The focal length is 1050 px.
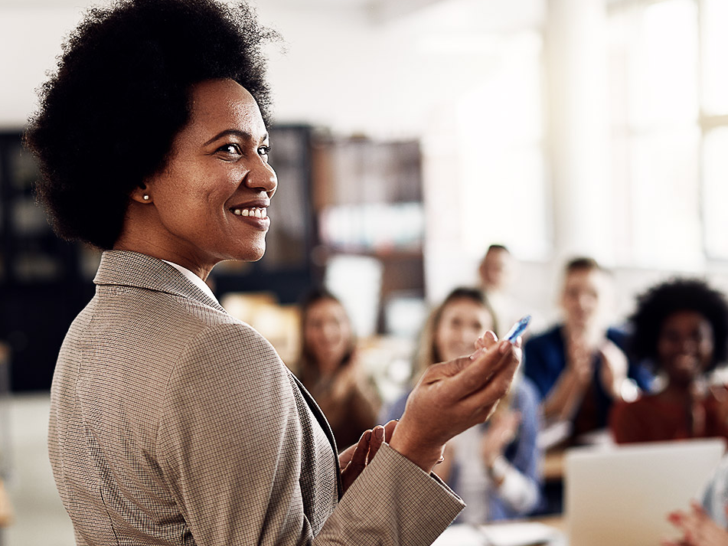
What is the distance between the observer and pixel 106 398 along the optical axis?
1017 mm

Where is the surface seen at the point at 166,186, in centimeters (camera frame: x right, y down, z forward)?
(-21, -9, 110)

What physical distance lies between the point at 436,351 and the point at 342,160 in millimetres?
6162

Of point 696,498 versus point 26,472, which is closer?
point 696,498

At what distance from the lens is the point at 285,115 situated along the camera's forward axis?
999 centimetres

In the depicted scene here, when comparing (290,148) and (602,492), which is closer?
(602,492)

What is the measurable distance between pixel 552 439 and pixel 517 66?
6.91m

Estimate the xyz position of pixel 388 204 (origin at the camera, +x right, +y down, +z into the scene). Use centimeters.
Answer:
(22, -62, 963)

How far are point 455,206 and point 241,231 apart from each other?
10.4 meters

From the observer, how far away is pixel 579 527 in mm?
2831

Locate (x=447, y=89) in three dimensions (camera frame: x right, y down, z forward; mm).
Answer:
(827, -1828, 10579)

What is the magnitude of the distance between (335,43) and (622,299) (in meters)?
3.82

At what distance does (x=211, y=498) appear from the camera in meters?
0.95

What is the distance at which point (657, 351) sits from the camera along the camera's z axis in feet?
12.7

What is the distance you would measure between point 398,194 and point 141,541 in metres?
8.68

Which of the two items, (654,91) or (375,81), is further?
(375,81)

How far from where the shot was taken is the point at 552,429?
14.1 ft

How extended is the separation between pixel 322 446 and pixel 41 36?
9.17m

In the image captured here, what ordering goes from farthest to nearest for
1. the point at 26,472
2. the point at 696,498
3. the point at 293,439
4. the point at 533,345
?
the point at 26,472
the point at 533,345
the point at 696,498
the point at 293,439

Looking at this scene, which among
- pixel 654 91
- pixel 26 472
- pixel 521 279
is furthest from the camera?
pixel 521 279

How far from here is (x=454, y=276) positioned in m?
11.3

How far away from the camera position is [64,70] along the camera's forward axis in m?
1.15

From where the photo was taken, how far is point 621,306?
8255 millimetres
